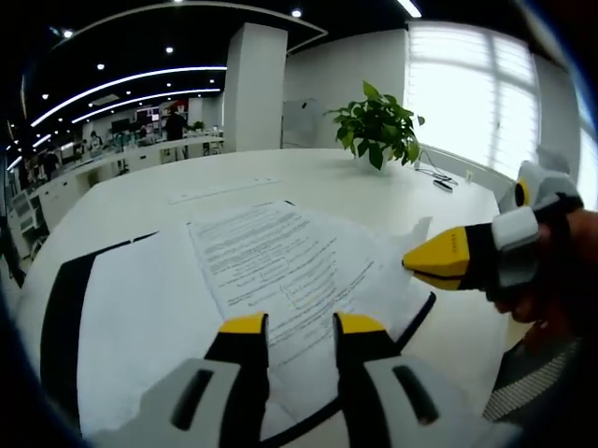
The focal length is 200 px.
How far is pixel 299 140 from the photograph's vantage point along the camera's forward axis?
336.8 centimetres

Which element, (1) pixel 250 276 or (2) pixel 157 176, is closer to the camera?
(1) pixel 250 276

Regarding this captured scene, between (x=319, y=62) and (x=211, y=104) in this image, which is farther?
(x=211, y=104)

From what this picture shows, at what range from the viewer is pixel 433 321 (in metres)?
0.15

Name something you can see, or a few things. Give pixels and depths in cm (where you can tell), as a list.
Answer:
- printed page (272, 262): 21.3 cm
- green potted plant (378, 126)

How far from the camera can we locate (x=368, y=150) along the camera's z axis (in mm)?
682

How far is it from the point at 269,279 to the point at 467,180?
1.73 m

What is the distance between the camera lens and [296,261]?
0.22 m

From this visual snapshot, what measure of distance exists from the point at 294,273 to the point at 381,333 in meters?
0.13

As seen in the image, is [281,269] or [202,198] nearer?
[281,269]

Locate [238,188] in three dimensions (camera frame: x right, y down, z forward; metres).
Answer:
(-0.152, -0.087, 0.456)

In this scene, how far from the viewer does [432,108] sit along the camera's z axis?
1606 millimetres

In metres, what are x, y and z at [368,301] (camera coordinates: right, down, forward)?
(0.063, 0.073, 0.166)

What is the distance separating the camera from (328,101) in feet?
8.85

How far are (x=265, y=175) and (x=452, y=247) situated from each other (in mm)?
547

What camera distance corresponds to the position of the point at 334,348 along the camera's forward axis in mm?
126

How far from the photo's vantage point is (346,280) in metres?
0.19

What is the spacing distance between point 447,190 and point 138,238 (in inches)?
38.97
